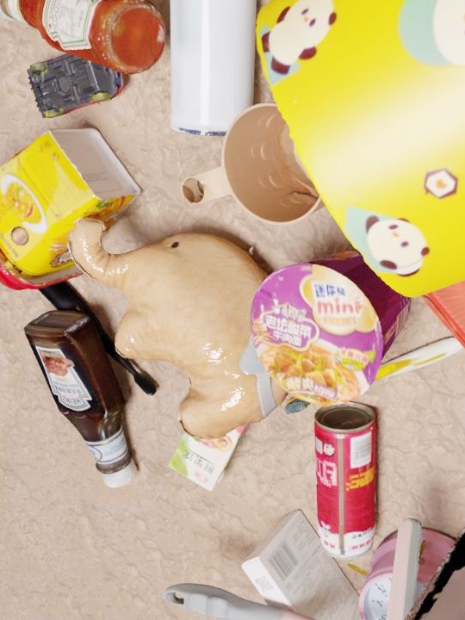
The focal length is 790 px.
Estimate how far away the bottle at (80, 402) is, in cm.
80.0
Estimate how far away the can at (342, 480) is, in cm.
70.3
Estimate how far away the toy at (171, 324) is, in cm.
67.3
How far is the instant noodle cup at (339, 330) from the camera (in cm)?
62.2
